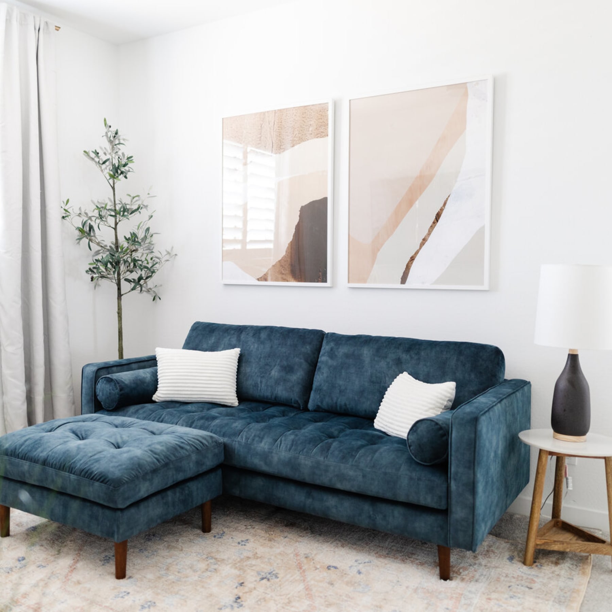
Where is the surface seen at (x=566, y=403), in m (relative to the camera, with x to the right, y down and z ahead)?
(1.04, 0.39, 2.30)

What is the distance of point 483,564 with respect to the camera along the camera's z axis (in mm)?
2309

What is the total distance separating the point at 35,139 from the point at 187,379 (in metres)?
1.79

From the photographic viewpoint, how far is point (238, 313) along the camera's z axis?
12.4 feet

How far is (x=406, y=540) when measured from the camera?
252cm

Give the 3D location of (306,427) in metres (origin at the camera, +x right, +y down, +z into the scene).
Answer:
(0.00, 0.56, 2.65)

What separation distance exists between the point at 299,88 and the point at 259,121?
33 centimetres

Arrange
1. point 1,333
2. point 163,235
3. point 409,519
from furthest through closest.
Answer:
point 163,235 > point 1,333 > point 409,519

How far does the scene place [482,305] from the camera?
2.96m

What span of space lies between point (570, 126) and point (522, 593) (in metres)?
2.04

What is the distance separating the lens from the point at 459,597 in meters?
2.06

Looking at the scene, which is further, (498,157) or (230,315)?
(230,315)

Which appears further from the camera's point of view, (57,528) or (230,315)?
(230,315)

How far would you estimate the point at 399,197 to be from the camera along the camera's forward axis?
10.3 ft

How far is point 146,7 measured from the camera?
11.8ft

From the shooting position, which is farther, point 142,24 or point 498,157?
point 142,24

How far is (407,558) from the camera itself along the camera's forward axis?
236 cm

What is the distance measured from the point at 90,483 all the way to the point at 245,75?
267cm

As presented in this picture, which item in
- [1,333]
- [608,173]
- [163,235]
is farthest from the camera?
[163,235]

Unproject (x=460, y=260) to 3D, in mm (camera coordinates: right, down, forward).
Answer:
(804, -236, 2982)

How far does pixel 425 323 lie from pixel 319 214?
0.91 meters

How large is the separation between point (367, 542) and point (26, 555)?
1.36 meters

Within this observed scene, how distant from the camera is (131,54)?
13.7 ft
